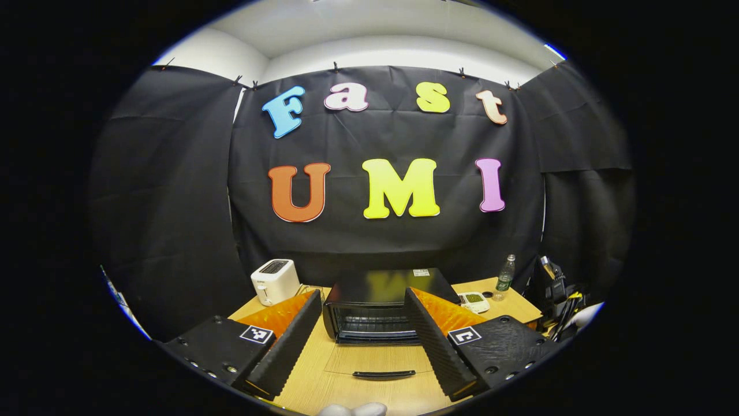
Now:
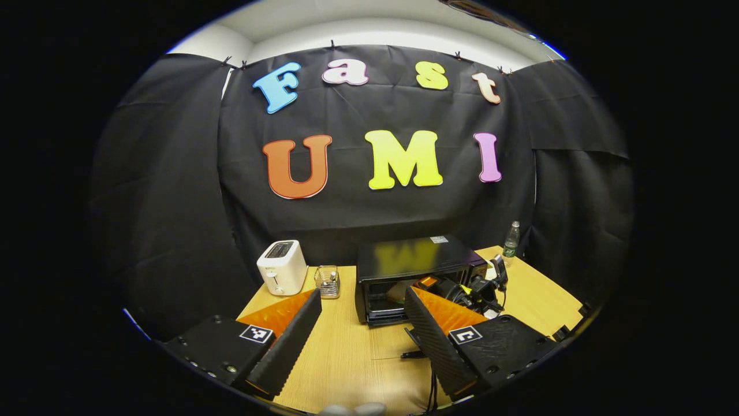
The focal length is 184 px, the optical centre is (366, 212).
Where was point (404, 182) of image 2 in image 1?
[399, 212]
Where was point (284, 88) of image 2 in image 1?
[289, 113]
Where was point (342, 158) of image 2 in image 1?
[339, 186]
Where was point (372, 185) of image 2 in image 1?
[366, 214]
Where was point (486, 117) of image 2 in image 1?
[491, 140]
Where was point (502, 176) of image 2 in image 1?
[506, 205]
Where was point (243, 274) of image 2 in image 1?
[243, 284]
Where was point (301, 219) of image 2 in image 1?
[300, 241]
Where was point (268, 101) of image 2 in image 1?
[275, 126]
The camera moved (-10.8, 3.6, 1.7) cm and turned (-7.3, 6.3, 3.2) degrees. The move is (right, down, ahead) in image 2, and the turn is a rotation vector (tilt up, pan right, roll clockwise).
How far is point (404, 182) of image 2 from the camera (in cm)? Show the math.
Same point in image 1: (399, 212)
Lens distortion: small
Corrected for the turn = (399, 212) rotated by (7.3, -6.3, -3.2) degrees = (378, 187)
Parallax in x = 378 - 404 = -26 px
Pixels from centre = 378 - 366 = 12 px
Depth = (focal length · move right - pixels from centre · move ahead) / parallax = (184 · (-10.8) - 12 · 1.7) / (-26) = (-1987.2 - 20.4) / (-26) = -2007.6 / (-26) = 77.2 cm
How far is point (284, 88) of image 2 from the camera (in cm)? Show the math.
Same point in image 1: (289, 113)
Lens distortion: too large to triangulate
Depth ≈ 60.5 cm
